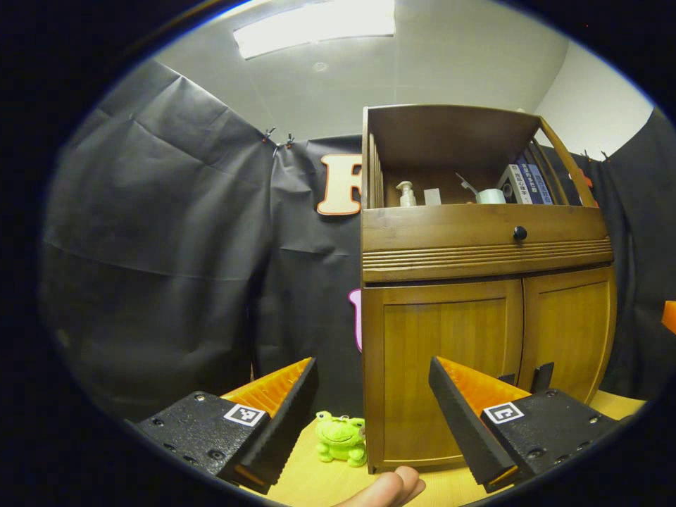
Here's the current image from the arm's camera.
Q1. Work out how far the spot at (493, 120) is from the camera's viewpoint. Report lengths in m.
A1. 0.442 m

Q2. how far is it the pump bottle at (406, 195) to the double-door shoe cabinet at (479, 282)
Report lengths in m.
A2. 0.344 m

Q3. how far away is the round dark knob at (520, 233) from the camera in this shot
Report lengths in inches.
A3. 10.8 in

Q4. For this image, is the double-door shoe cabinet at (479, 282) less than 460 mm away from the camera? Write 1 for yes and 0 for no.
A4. 1

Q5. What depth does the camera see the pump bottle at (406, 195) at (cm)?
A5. 55.4 cm

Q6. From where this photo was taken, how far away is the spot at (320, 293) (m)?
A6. 0.696 m

